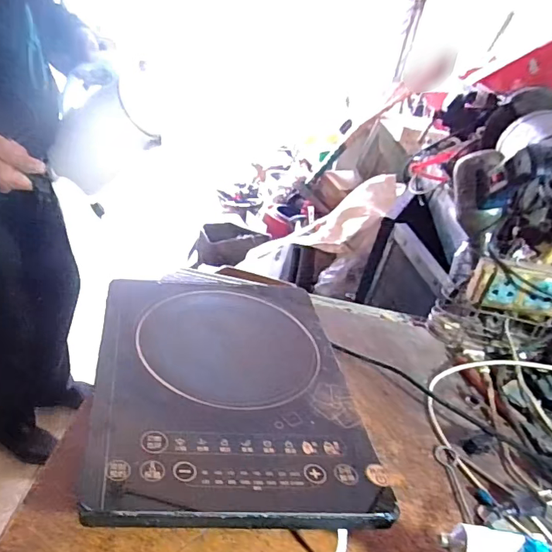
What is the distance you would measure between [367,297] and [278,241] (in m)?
0.84

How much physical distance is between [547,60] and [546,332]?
6.074 feet

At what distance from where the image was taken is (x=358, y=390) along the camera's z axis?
0.60 metres

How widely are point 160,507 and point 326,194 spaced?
2.26m

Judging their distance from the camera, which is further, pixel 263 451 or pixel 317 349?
pixel 317 349

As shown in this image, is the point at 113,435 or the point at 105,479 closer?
the point at 105,479

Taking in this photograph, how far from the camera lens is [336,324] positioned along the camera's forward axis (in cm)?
71.0

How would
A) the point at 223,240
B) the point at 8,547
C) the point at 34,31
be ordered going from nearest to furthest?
the point at 8,547 < the point at 34,31 < the point at 223,240

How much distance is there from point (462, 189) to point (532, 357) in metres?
0.26

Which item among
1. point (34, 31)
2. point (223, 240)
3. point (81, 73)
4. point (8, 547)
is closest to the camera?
point (8, 547)

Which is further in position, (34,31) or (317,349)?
(34,31)

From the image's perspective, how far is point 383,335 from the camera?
0.73 metres

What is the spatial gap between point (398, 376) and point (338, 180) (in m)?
1.99

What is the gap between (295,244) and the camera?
211.1cm

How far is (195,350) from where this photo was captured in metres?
0.53

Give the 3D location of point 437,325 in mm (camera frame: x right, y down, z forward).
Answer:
(235, 86, 764)

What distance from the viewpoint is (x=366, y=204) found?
6.391ft

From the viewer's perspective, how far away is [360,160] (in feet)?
8.81

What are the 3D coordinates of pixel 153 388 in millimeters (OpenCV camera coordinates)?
(-122, 113, 434)

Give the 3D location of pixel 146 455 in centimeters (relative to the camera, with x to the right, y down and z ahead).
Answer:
(-11.2, 15.6, 36.7)

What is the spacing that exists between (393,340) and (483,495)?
0.27 m

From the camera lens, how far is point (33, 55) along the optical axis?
887mm

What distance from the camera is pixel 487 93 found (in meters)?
1.69
